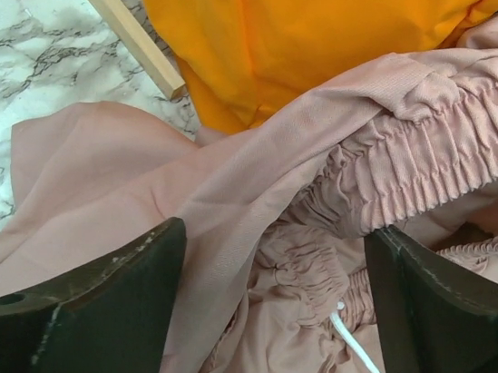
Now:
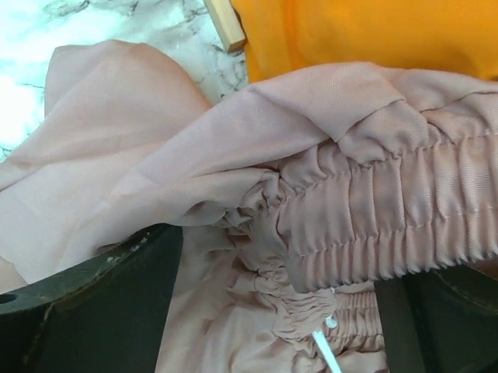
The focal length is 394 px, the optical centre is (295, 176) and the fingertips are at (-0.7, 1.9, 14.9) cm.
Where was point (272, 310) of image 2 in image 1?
[296, 299]
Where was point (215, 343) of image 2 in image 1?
[251, 341]
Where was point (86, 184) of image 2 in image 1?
[95, 223]
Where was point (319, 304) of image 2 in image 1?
[335, 285]
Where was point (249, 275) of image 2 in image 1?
[269, 271]
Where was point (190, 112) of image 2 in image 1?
[175, 148]
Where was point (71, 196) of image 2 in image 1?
[82, 240]
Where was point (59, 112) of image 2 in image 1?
[49, 174]
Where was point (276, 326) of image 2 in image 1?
[301, 313]
